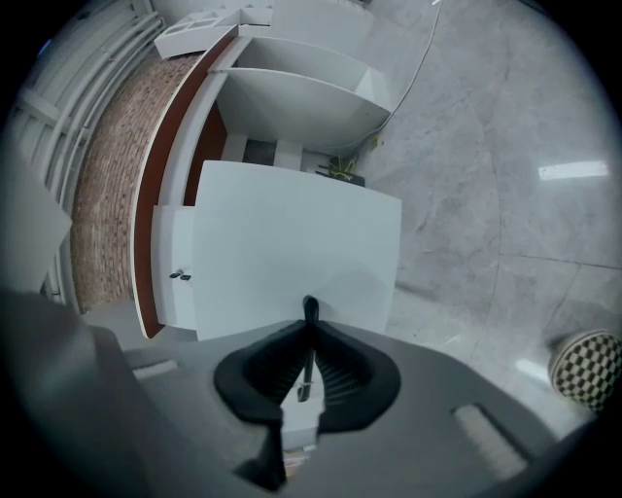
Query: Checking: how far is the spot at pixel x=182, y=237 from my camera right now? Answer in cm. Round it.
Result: Approximately 28 centimeters.
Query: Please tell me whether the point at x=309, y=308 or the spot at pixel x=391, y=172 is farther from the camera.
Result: The spot at pixel x=391, y=172.
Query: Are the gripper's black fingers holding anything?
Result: No clear object can be seen held between the gripper's black fingers.
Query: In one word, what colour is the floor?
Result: Grey
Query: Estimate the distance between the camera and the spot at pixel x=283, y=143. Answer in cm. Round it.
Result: It's about 72 centimeters away.
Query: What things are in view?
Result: White panels, brick wall, pipes, cable, checkered round object, gripper
